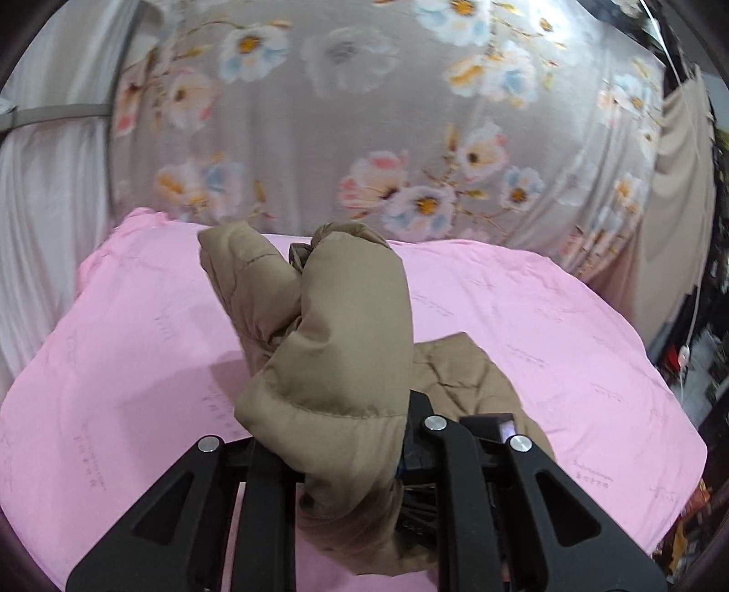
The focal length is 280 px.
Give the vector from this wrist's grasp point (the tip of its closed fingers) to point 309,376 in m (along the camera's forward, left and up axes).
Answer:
(-0.055, 0.015, 0.012)

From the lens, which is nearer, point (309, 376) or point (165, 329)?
point (309, 376)

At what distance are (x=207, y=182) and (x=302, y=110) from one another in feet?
1.035

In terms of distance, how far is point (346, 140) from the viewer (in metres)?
0.609

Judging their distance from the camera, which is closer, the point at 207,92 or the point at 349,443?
the point at 349,443

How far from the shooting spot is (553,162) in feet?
2.177

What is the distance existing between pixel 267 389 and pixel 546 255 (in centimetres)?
108.0

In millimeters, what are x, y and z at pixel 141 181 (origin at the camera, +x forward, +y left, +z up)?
(567, 641, 332)

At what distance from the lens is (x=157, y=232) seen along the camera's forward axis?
61.5 centimetres

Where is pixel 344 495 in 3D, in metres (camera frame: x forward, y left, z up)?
(0.066, 0.006, -0.058)

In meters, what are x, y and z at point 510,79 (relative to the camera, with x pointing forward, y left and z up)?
(0.504, -0.398, 0.587)

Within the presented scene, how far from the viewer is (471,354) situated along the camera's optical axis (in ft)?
1.418

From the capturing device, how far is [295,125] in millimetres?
565

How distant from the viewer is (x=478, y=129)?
0.610 m

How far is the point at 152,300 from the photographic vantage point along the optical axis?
1.515 feet

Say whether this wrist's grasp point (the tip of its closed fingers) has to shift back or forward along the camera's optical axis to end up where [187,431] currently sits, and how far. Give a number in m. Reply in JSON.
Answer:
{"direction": "forward", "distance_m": 0.149}

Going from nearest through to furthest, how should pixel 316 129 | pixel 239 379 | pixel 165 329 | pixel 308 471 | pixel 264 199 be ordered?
1. pixel 308 471
2. pixel 239 379
3. pixel 165 329
4. pixel 316 129
5. pixel 264 199

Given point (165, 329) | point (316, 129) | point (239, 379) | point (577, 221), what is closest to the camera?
point (239, 379)

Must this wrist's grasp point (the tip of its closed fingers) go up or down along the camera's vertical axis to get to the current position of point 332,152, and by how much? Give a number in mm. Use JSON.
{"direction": "up", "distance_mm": 392}

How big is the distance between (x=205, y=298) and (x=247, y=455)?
535 millimetres

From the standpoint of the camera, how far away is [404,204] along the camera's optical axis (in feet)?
2.484

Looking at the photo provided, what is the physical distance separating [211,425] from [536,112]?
40.46 inches

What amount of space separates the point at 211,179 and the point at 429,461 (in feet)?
2.558

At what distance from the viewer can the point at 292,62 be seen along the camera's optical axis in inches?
17.93

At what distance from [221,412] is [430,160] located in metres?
0.726

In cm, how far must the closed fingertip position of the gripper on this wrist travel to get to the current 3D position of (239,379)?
28.3

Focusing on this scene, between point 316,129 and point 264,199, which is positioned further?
point 264,199
